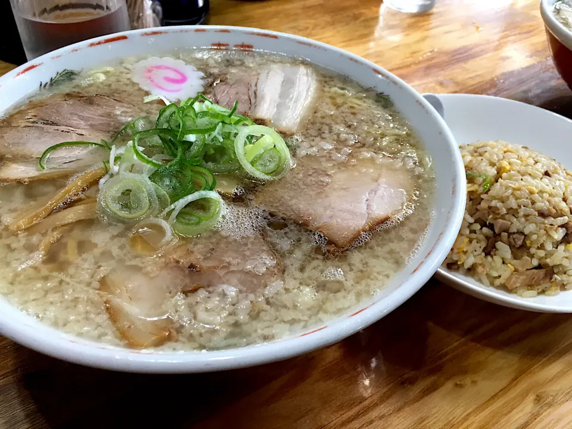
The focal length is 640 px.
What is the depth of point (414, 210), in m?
0.284
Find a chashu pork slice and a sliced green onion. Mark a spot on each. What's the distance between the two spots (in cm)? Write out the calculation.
Chashu pork slice: at (185, 277), depth ≈ 25.6 cm
Sliced green onion: at (65, 146), depth ≈ 29.8 cm
Offset across the image ≈ 8.4 cm
Depth offset = 29.8 - 25.6 = 4.2 cm
Straight-line distance = sqrt(offset across the image^2 + depth offset^2) = sqrt(8.4^2 + 4.2^2) = 9.4 cm
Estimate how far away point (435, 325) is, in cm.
30.8
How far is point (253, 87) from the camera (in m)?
0.346
